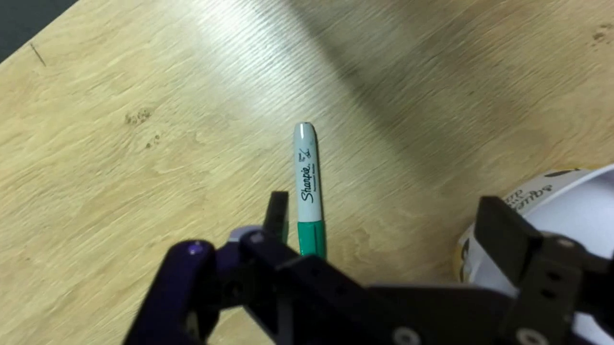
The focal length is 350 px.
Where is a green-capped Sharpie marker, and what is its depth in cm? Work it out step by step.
Position in the image: (307, 178)
Edges: (296, 191), (321, 189)
Apparent span = √((321 − 296)² + (191 − 189)²) = 25 px
Real span ≈ 2.3 cm
Depth = focal length × real span / apparent span = 350 × 2.3 / 25 = 32.2 cm
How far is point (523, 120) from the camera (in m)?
0.302
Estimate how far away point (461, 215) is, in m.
0.312
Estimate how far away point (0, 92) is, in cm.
33.8
